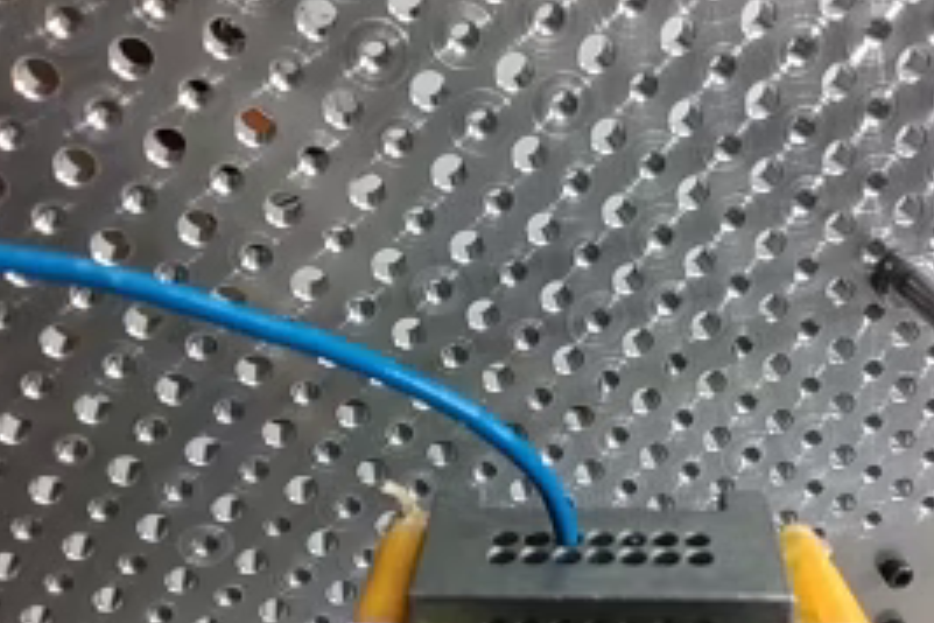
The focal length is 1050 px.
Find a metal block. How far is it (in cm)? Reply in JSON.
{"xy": [669, 593], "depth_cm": 11.2}
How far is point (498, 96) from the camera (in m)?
0.248
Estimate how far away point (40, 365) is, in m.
0.257
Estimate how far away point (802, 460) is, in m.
0.330
